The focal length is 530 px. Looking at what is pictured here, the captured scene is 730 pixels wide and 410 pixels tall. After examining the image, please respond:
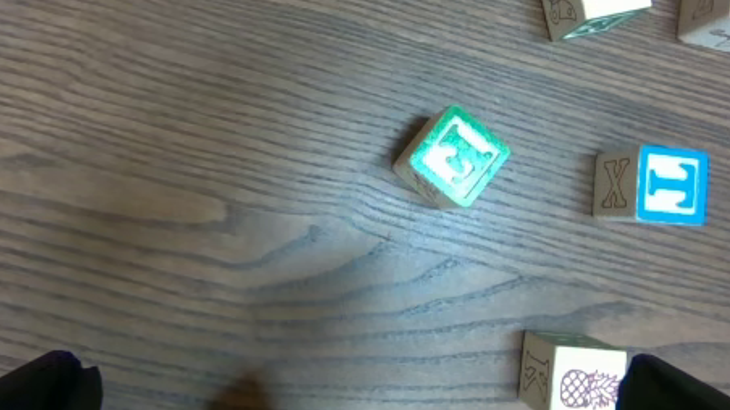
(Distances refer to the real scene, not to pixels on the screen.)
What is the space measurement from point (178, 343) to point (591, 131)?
0.675 ft

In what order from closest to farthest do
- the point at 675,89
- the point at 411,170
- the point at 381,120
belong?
the point at 411,170 → the point at 381,120 → the point at 675,89

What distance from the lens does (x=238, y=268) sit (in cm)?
22.0

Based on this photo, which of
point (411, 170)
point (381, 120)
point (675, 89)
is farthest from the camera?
point (675, 89)

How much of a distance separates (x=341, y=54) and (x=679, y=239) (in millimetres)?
178

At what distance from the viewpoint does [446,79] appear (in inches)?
9.29

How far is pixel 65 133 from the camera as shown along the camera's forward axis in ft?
0.693

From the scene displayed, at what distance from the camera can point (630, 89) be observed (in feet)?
0.815

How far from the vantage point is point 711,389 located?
0.080 metres

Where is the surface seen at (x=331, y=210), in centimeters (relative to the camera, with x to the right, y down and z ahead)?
(-1.5, 0.2, 22.7)

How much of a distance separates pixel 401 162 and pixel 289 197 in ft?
0.163

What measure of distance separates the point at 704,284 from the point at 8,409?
10.85 inches

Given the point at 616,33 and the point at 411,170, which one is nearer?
the point at 411,170

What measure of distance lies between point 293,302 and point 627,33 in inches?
7.81

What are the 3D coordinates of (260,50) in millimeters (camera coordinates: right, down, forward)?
(-45, -67, 224)

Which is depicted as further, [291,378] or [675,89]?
[675,89]

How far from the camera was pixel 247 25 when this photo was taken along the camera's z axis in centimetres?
22.4

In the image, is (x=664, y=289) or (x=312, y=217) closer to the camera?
(x=312, y=217)

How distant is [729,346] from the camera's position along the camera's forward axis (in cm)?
25.2

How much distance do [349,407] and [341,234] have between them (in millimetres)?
74

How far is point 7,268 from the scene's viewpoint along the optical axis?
206 mm

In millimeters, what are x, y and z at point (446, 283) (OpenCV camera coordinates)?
(35, 34, 233)

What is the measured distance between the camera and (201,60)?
0.723ft
